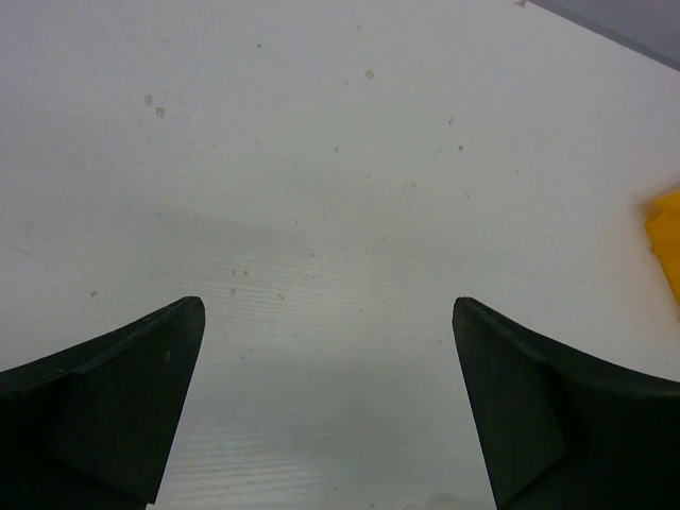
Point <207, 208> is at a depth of 28.9 centimeters.
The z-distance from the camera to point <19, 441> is 6.8 centimeters.
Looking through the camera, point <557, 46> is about 47.8 centimeters away.
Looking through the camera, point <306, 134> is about 32.9 centimeters away.
